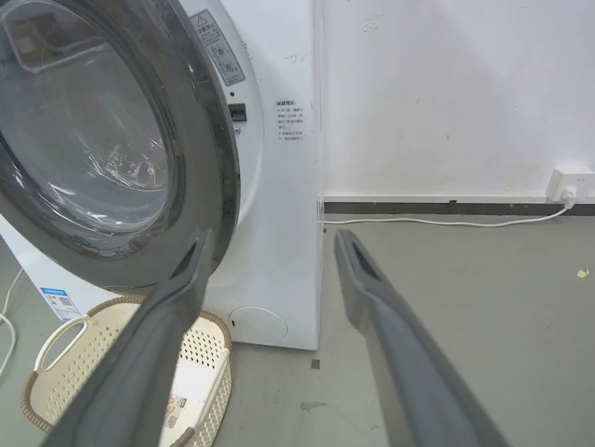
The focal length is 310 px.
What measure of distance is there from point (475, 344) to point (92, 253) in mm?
742

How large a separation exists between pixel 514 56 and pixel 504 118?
0.153 metres

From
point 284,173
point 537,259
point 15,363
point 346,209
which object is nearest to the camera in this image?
point 284,173

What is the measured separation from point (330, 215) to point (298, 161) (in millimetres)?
660

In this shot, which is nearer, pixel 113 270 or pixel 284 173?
pixel 284 173

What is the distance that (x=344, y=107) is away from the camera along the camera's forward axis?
0.861 meters

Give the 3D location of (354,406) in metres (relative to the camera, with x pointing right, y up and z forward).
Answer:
(0.100, -0.324, 0.548)

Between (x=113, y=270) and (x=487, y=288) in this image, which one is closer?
(x=113, y=270)

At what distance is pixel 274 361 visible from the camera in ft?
2.041

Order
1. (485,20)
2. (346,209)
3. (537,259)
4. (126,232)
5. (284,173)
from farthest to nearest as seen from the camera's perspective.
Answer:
(346,209) > (537,259) > (485,20) > (126,232) > (284,173)

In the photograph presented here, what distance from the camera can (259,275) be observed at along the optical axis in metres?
0.501

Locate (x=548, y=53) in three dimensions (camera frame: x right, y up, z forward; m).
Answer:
(0.598, 0.405, 0.750)

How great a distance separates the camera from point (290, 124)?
0.356m

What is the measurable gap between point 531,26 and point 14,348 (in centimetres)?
143.1

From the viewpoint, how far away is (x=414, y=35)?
29.52 inches

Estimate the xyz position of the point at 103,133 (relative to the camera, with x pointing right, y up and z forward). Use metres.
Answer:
(-0.296, 0.139, 0.433)

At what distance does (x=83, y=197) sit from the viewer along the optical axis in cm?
47.8

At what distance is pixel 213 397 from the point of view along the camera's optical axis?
16.26 inches

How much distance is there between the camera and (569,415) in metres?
0.523

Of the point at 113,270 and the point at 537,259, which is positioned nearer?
the point at 113,270

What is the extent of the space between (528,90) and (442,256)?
0.468 m

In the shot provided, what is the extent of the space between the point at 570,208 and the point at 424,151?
492 millimetres

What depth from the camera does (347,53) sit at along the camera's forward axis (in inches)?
30.92
